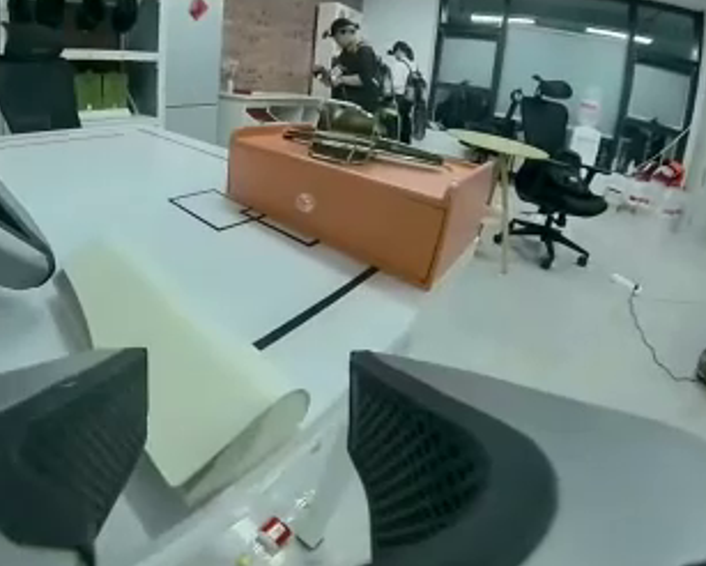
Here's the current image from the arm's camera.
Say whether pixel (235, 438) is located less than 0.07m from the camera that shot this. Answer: Nope.
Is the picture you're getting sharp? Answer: No, it's somewhat soft and blurry.
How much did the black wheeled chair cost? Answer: I can't tell its price from a photo.
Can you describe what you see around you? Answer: My dark, ridged gripper fingers are in front of a white table with black line markings, and a pale, curled sheet lies near them. An orange-brown box with metal racks on top sits on the table. Behind it are two people in dark caps, a small round table, a black wheeled chair and large windows.
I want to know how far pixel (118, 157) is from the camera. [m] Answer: 0.43m.
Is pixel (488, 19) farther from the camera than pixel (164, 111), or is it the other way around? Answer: Pixel (488, 19).
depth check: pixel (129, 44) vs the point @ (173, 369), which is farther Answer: Pixel (129, 44).
